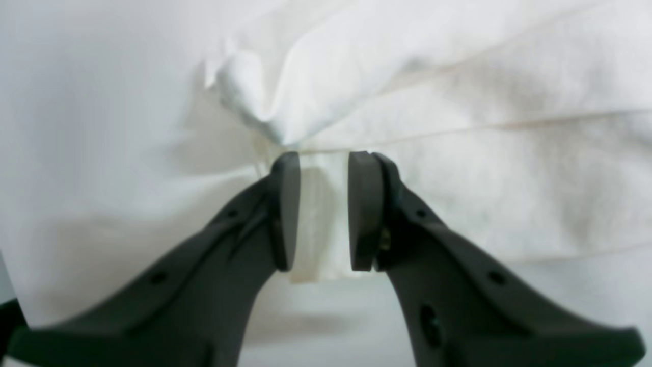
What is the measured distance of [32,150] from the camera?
213mm

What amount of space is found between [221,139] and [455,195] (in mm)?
129

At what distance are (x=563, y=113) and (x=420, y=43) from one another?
0.066m

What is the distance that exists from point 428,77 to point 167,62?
0.149 meters

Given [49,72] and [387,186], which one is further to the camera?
[49,72]

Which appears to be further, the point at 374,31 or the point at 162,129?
the point at 162,129

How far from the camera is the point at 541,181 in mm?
119

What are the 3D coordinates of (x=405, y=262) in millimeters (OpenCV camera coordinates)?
(22, 23, 83)

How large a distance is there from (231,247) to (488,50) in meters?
0.128

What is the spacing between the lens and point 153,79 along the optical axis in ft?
0.555

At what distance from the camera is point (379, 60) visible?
12.8 centimetres

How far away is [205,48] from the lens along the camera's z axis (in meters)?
0.156

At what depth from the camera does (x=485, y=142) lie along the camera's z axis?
0.123 metres

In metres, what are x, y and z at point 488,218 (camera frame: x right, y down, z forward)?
(0.071, 0.015, 0.126)

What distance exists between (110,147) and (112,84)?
0.135 feet

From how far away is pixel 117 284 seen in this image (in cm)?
20.1

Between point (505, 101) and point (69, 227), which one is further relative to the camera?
point (69, 227)

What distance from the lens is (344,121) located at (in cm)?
13.8

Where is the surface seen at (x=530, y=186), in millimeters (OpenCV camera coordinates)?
(87, 0, 120)

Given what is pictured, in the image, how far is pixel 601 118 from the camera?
0.109 meters

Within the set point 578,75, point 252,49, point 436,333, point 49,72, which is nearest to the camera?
point 436,333

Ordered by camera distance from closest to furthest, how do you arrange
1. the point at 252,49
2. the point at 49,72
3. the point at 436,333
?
1. the point at 436,333
2. the point at 252,49
3. the point at 49,72

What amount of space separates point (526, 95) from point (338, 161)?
0.284 ft
